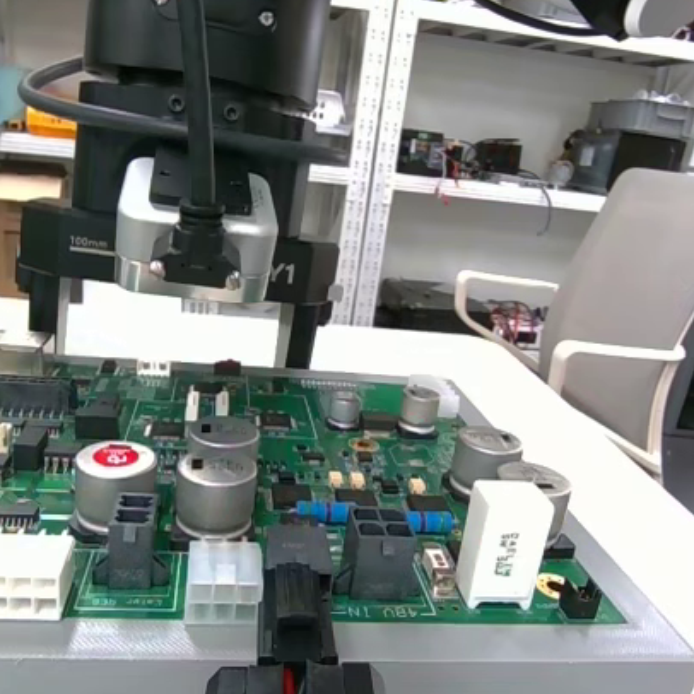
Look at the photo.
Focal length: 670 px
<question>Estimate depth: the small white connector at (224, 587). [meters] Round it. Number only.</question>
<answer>0.14</answer>
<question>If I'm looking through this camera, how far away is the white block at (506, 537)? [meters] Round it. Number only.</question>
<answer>0.15</answer>
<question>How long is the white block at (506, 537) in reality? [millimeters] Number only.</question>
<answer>30</answer>
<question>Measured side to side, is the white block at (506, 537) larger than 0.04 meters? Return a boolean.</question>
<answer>False</answer>
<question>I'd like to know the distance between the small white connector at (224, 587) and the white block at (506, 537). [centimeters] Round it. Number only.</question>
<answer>6</answer>
